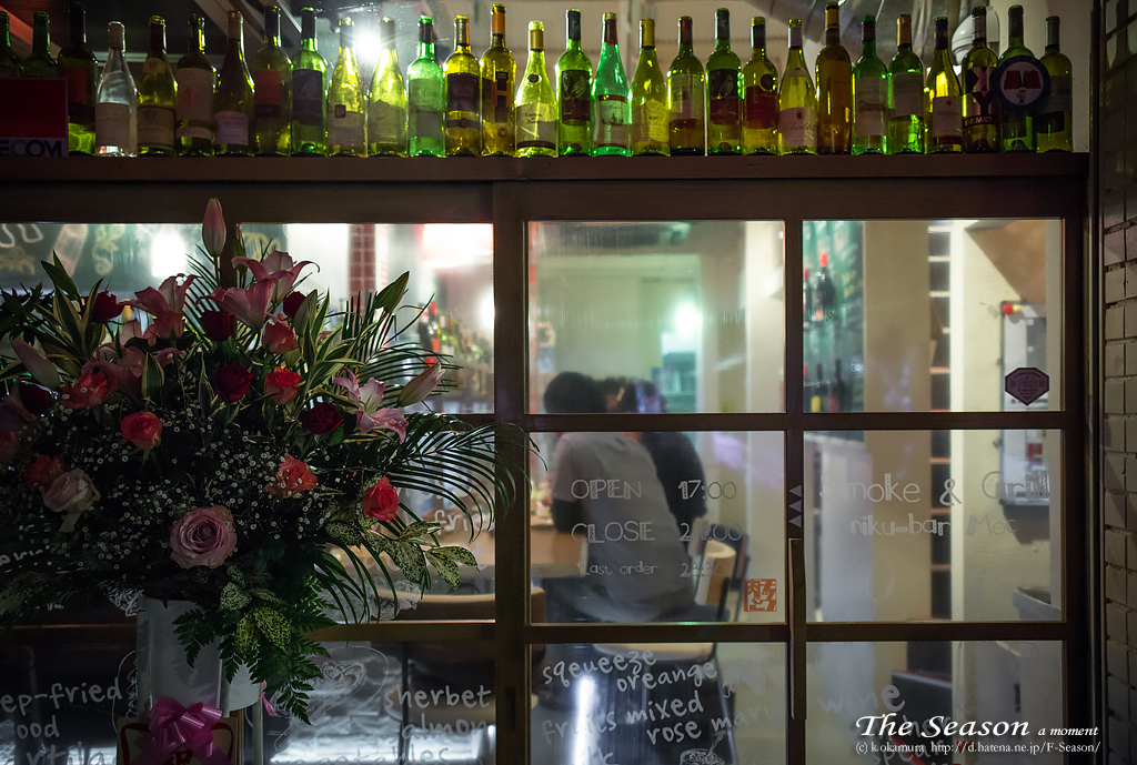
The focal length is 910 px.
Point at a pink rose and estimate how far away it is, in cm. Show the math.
Position in the image: (202, 537)
Edges: (173, 557), (232, 517)
Size in pixels = √((232 − 173)² + (557 − 517)²) = 71 px
Actual size ≈ 10.4 cm
Depth = focal length × actual size / size in pixels = 910 × 10.4 / 71 = 133.3 cm
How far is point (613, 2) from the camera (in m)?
2.16
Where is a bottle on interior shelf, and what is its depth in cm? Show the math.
Position in the image: (310, 92)
Edges: (309, 8), (310, 155)
Size in pixels = √((310 − 309)² + (155 − 8)²) = 147 px
Actual size ≈ 29.8 cm
Depth = focal length × actual size / size in pixels = 910 × 29.8 / 147 = 184.5 cm
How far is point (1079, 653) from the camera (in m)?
1.86
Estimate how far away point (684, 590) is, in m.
1.86
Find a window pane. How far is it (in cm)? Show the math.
Position in the image: (935, 525)
Edges: (805, 527), (1059, 525)
Size in pixels = √((1059 − 805)² + (527 − 525)²) = 254 px
Actual size ≈ 52.5 cm
Depth = focal length × actual size / size in pixels = 910 × 52.5 / 254 = 188.1 cm
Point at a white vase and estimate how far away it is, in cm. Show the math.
Position in the image: (178, 671)
Edges: (138, 627), (241, 708)
Size in pixels = √((241 − 138)² + (708 − 627)²) = 131 px
Actual size ≈ 20.7 cm
Depth = focal length × actual size / size in pixels = 910 × 20.7 / 131 = 143.8 cm
